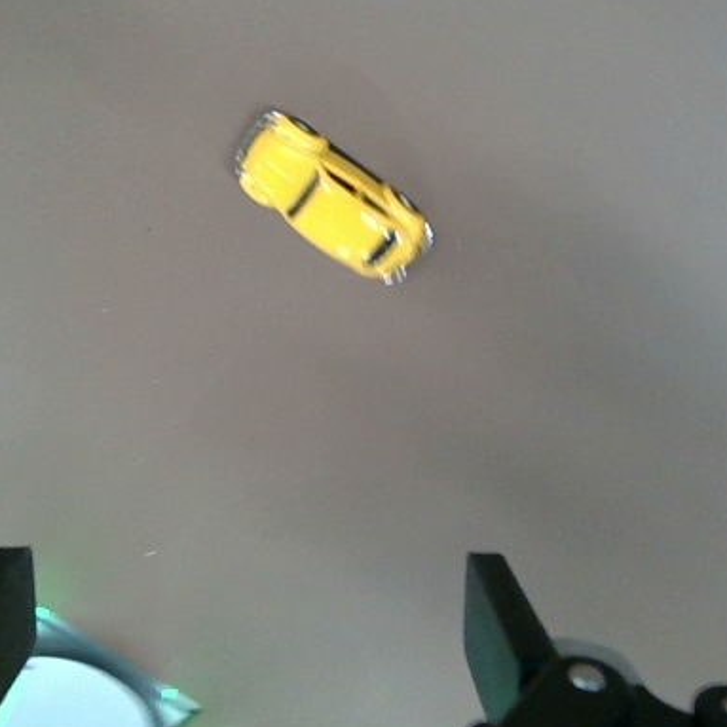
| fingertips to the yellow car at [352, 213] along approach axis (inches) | 9 |
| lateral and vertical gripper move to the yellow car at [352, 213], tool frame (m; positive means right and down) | +0.04, -0.08 |
